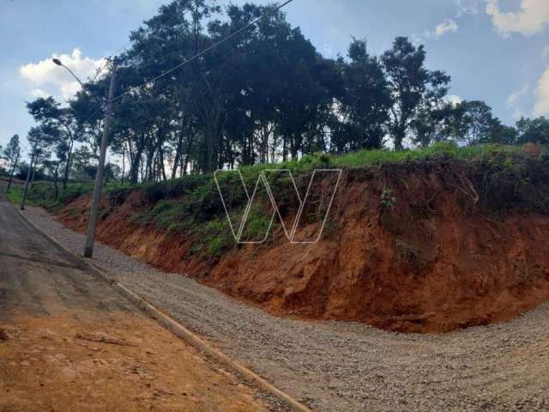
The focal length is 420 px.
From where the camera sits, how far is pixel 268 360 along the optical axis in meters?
6.59

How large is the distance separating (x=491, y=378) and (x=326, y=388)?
2.56 metres

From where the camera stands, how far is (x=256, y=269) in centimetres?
1202

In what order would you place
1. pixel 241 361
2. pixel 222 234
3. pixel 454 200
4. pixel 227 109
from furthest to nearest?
pixel 227 109
pixel 222 234
pixel 454 200
pixel 241 361

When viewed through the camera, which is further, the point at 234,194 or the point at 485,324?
the point at 234,194

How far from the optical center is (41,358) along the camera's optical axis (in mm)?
5117

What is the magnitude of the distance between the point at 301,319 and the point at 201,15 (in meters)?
21.7

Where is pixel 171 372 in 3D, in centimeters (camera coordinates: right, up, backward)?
(-137, -221, -556)

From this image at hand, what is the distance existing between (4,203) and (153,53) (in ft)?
75.2

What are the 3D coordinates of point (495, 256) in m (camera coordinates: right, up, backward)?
(5.44, -1.24, -10.27)

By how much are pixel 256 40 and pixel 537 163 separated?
18.9 metres

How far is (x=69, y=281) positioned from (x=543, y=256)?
11.8 m

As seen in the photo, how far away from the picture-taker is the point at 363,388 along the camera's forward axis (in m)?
5.79

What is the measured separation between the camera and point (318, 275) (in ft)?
33.8

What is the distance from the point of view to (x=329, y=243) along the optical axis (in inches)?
433

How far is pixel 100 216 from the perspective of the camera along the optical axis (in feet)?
86.1

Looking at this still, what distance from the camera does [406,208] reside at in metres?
11.1

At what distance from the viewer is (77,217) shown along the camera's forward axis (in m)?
29.5

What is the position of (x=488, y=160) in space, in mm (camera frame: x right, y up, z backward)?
(6024, 1292, -11734)

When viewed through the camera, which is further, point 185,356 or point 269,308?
point 269,308

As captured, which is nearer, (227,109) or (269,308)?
(269,308)

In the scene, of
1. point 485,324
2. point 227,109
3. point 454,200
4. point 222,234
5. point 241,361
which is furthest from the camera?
point 227,109

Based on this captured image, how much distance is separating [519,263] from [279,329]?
20.1ft
